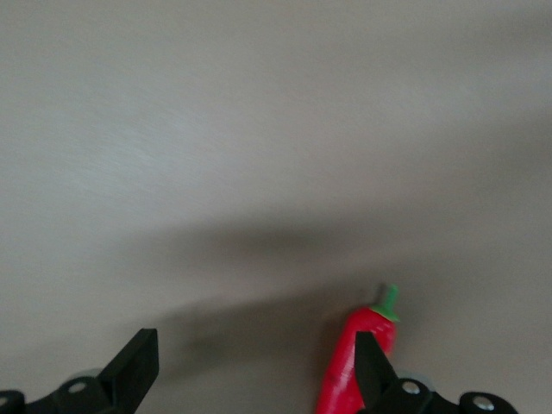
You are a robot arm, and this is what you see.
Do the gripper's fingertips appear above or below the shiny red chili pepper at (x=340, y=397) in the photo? above
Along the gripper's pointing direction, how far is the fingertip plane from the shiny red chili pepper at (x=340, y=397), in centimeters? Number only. 3.8
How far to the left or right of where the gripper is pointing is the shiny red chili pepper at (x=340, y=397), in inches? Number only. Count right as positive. +1.9
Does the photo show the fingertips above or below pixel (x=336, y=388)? above
